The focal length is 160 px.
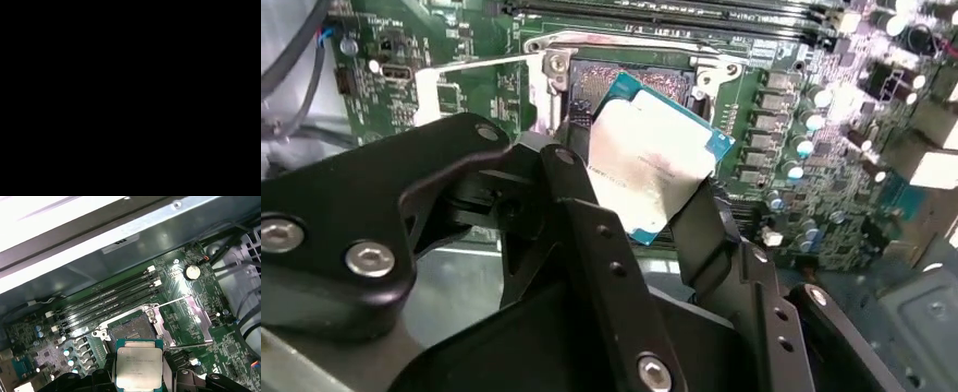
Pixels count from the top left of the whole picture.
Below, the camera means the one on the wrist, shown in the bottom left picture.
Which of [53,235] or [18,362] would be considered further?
[18,362]

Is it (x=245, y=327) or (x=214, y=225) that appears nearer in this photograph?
(x=214, y=225)

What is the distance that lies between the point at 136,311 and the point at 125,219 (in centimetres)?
15.9

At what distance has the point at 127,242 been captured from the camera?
12.2 centimetres

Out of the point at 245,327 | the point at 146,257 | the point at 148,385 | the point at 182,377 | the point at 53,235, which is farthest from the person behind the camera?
the point at 245,327

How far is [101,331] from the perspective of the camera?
0.733ft

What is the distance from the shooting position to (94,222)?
7.8cm

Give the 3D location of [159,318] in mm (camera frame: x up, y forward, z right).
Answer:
(-31, 218, 40)

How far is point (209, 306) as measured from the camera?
0.230m

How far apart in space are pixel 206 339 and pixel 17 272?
0.231 metres

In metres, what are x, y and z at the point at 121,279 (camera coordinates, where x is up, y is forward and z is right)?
(0.023, 0.227, -0.012)

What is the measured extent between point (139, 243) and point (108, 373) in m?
0.106

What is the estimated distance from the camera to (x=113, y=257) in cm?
14.9

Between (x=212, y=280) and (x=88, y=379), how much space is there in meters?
0.207

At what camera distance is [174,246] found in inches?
8.66

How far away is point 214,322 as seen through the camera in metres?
0.228

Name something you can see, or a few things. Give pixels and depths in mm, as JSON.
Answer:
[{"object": "glossy green motherboard", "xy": [183, 288], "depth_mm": 230}, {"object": "bright steel load plate", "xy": [185, 323], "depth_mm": 229}, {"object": "open socket", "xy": [132, 328], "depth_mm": 226}]

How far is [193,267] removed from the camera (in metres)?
0.225
